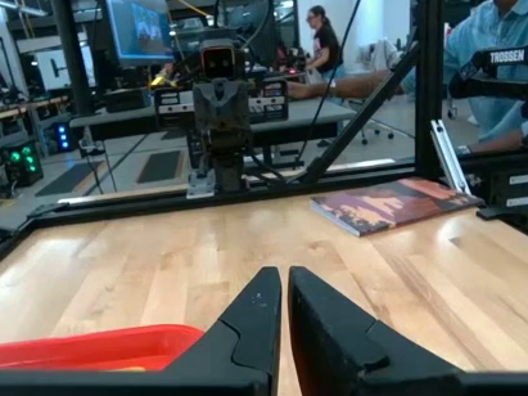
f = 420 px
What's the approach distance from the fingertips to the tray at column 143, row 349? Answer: Roughly 225 millimetres
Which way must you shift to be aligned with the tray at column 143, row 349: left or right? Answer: Left
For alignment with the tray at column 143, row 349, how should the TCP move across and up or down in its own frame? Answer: Left 105 millimetres, down 189 millimetres
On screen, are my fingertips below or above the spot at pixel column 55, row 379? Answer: Above
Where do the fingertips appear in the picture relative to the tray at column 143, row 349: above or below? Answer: Above
